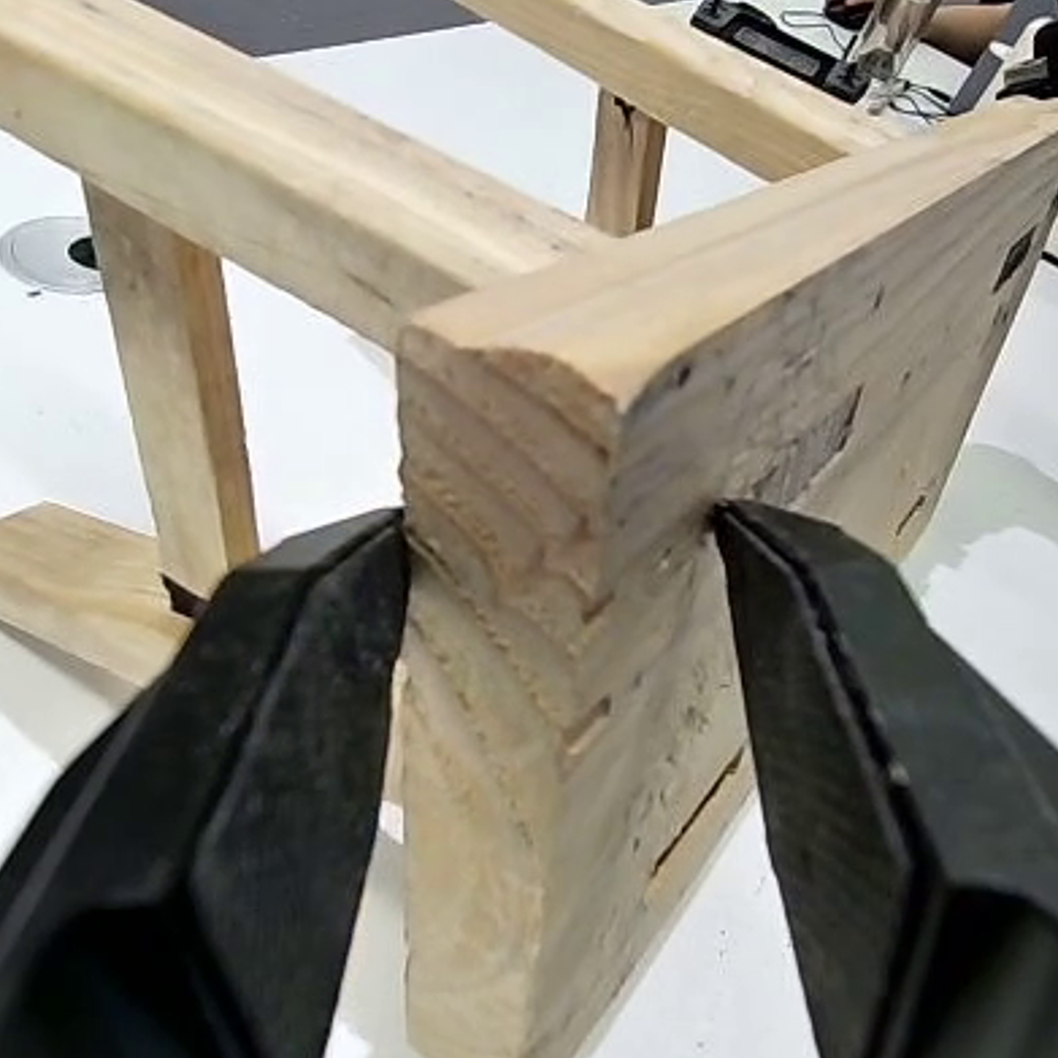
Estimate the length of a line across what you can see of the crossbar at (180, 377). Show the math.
Physical size ~ 2.2 cm
Edge pixels: (126, 388), (233, 367)
Apparent size = sqrt((233 - 126)**2 + (388 - 367)**2) = 109 px
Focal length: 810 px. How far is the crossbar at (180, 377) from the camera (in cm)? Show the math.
Depth = focal length * physical size / apparent size = 810 * 2.2 / 109 = 16.3 cm
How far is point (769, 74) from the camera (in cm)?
23.4
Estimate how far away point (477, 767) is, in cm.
10.1
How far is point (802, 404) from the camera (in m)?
0.111
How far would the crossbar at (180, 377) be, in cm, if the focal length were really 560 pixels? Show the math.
Depth = focal length * physical size / apparent size = 560 * 2.2 / 109 = 11.3 cm
